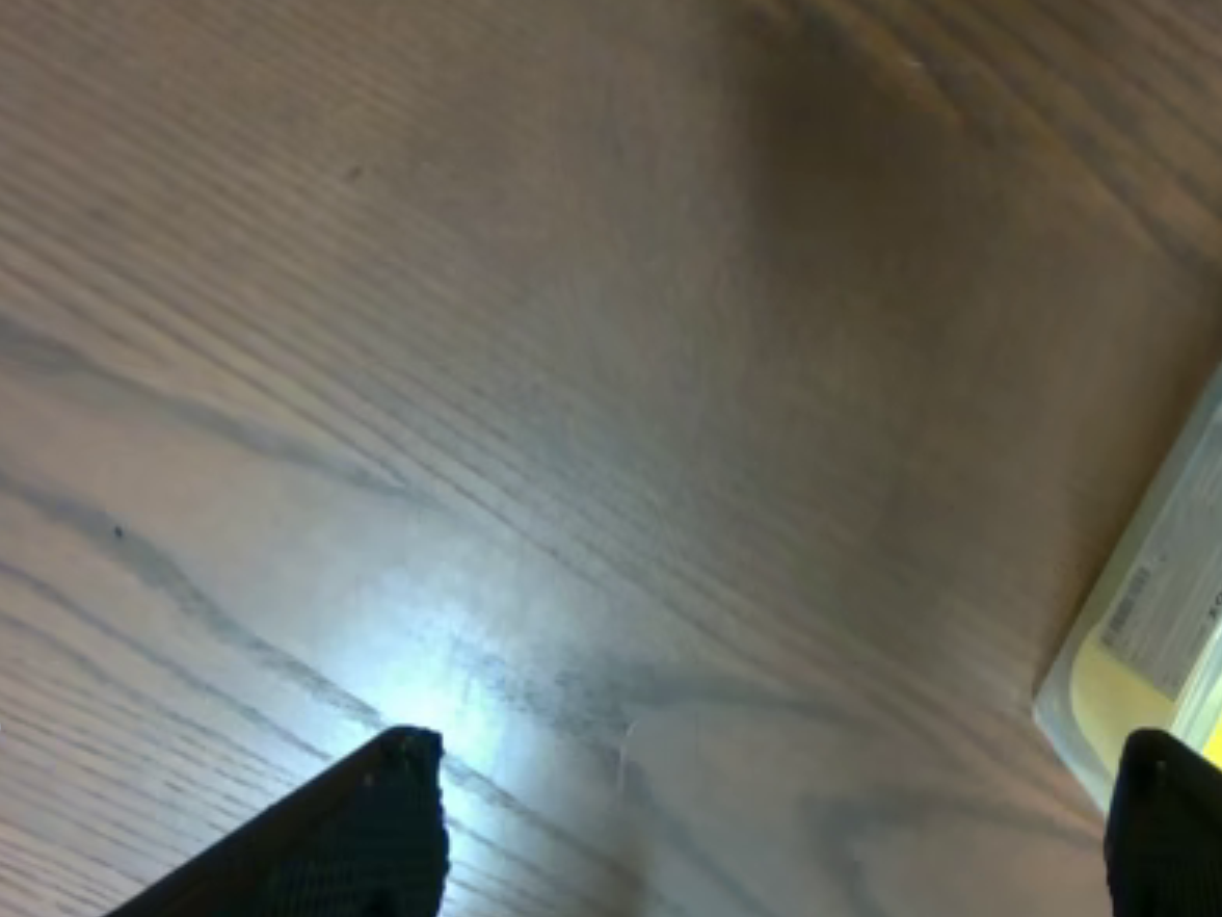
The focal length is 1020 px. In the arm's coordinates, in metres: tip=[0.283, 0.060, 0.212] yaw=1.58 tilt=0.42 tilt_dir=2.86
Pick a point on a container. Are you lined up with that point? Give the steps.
Container: pixel (1201, 578)
Spot straight below the gripper: (667, 491)
Offset right in the picture ≈ 0.139 m
Offset up in the picture ≈ -0.016 m
Picture right, in the arm's axes = (cos(yaw), sin(yaw)) = (cos(1.58), sin(1.58)) = (-0.009, 1.000)
Picture up, in the arm's axes = (-sin(yaw), cos(yaw)) = (-1.000, -0.009)
Move = offset right · picture right + offset up · picture up = 0.139 · (-0.009, 1.000) + (-0.016) · (-1.000, -0.009) = (0.015, 0.139) m
New position = tip + move = (0.283, 0.060) + (0.015, 0.139) = (0.298, 0.199) m
Length of the move = √(0.015² + 0.139²) = 0.140 m
Lined up (within 0.02 m)? 0.140 ≥ 0.02, so no
